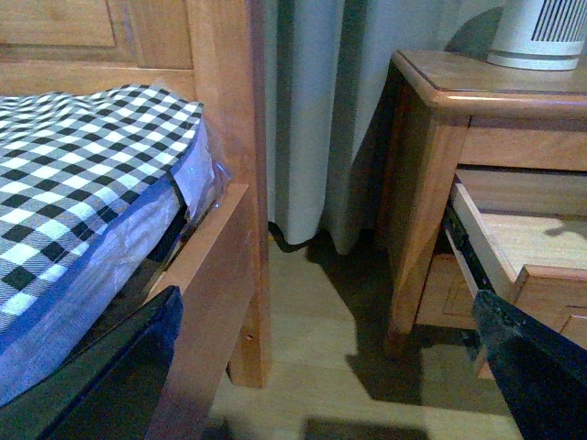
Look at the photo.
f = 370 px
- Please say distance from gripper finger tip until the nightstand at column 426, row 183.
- Straight-line range from the fingertips to the nightstand at column 426, row 183: 40.8 cm.
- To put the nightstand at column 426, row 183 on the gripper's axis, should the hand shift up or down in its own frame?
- To aim directly at the nightstand at column 426, row 183, the end effector must shift, in its own frame, down.
